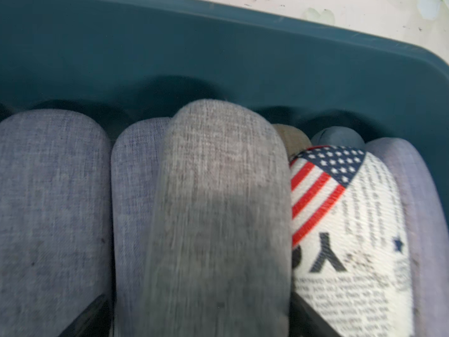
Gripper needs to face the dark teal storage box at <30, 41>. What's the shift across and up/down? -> 2.7 inches to the left, 3.7 inches up
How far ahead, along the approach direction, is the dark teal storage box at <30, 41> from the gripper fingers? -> About 1.5 inches
